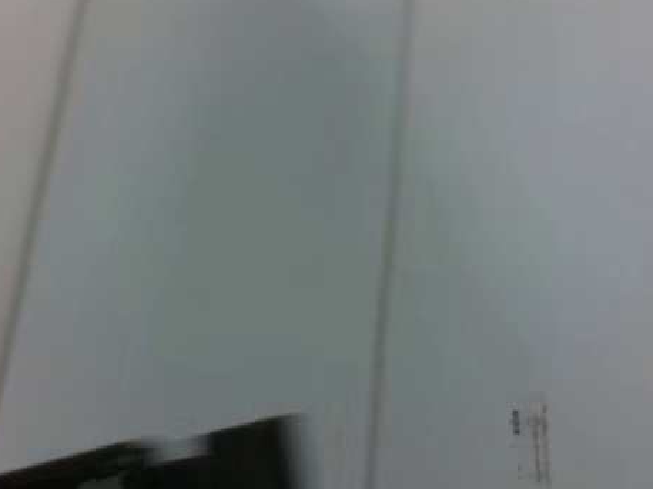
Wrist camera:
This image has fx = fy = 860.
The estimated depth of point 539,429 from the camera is 49 centimeters.
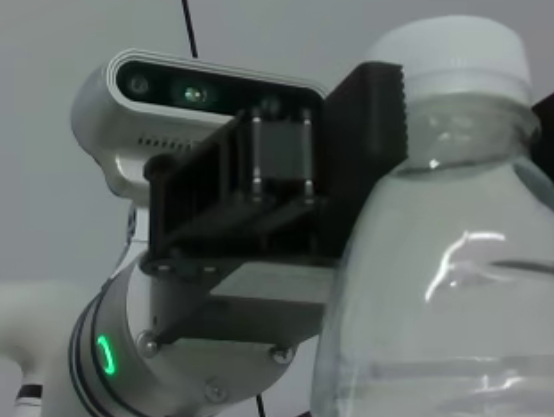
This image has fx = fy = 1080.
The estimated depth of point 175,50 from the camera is 74 centimeters.
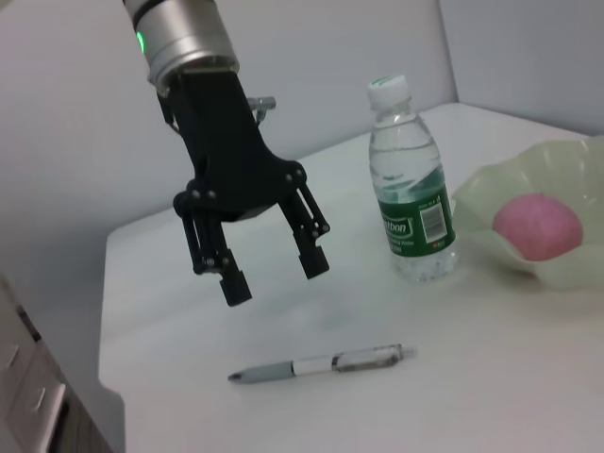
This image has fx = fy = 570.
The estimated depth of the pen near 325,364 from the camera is 43 centimeters.
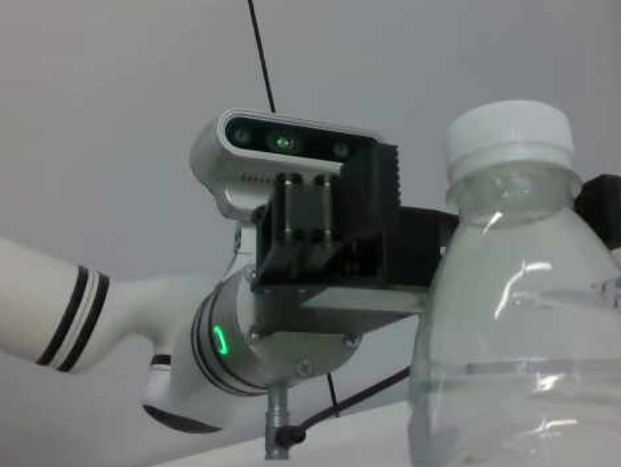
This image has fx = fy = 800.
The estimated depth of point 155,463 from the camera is 80 centimeters.
